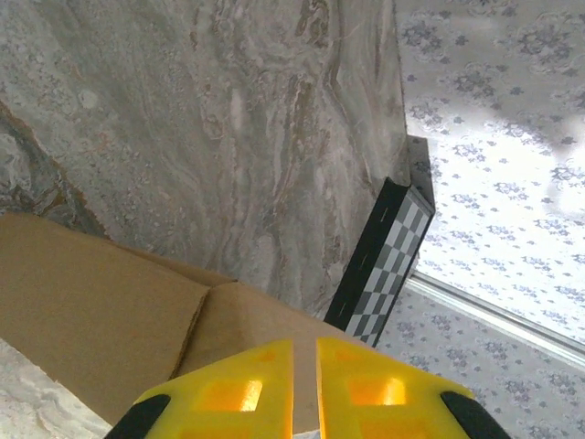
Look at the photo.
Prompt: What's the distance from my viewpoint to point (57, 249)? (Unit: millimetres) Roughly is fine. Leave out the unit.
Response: 171

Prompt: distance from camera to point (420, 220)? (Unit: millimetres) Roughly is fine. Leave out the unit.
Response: 638

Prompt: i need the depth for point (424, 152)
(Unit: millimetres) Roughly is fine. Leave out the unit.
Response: 580

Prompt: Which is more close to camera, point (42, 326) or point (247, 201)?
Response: point (42, 326)

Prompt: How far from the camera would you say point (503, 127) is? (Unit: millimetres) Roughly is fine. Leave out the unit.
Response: 457

